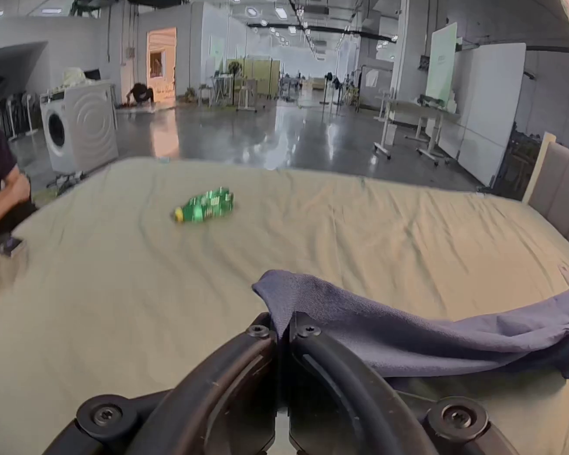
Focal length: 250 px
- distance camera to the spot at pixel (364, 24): 5.12m
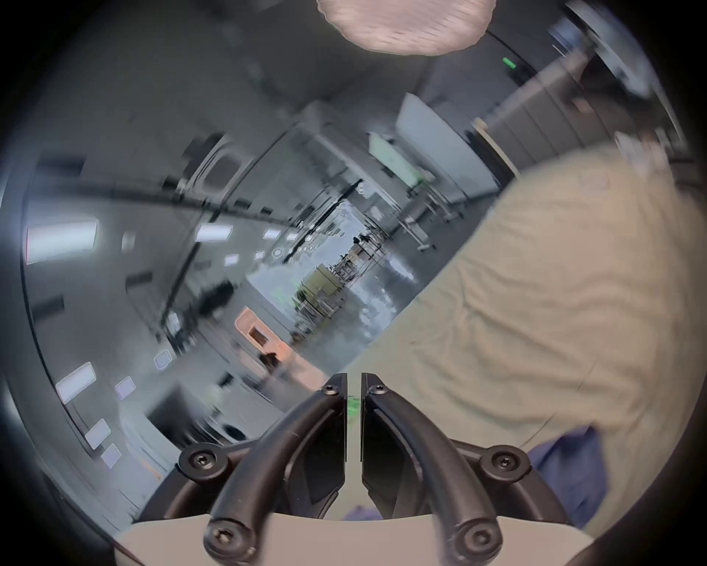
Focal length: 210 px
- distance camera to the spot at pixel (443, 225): 3.34m
